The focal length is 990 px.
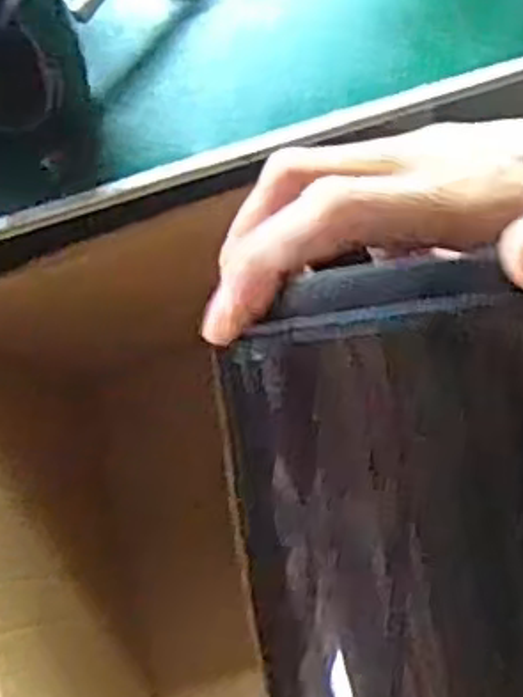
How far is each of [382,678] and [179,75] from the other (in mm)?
585

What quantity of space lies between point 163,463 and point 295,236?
2.962 feet

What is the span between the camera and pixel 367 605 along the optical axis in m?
0.288

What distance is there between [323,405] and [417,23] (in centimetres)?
53.7

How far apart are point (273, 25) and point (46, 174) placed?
0.684 feet

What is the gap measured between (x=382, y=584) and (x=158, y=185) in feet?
1.735

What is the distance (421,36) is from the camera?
747mm

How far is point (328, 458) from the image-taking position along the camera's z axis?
0.296 meters

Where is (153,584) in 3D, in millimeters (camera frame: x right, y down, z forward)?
(-106, 237, 1064)

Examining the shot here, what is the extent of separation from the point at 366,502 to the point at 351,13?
56.0cm

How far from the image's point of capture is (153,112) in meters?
0.767

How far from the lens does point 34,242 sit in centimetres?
79.2

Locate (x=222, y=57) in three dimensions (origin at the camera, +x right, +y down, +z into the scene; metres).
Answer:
(-0.030, -0.229, 0.768)

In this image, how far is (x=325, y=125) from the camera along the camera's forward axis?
750mm

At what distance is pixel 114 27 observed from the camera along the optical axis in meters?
0.786

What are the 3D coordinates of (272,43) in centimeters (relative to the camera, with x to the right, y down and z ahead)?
(0.8, -24.0, 76.4)

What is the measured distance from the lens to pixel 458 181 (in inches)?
10.19

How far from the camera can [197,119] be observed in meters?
0.761
